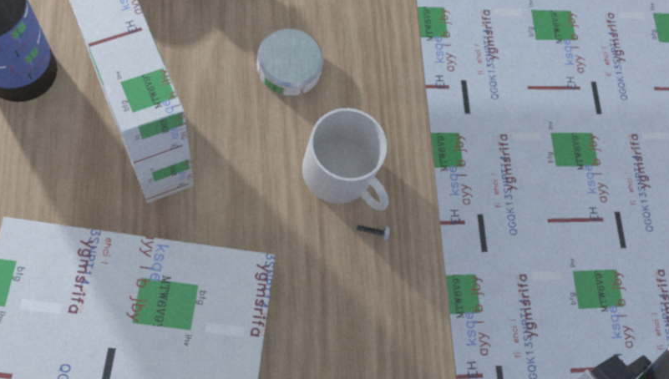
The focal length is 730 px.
Seen from the camera, the bolt seen at [375, 230] lies at a depth of 90.1 centimeters.
In terms of distance to the camera, between the box seen at [135, 87] and the can seen at [290, 62] the larger belongs to the can.
distance from the point at [60, 271] to the can seen at [290, 62] is roughly 37.6 centimeters
Between the point at [606, 243] and the mug seen at [346, 156], the nearer to the camera turns out to be the mug seen at [346, 156].
Between the point at [60, 271] and the point at [128, 100], the one more in the foreground is the point at [128, 100].
The point at [178, 285] sits 80.2 centimeters from the camera.
The segment joining the point at [119, 248] and the point at [162, 137] has a length of 16.1 centimeters.
The camera sees the point at [119, 248] at a depth of 80.5 centimeters.
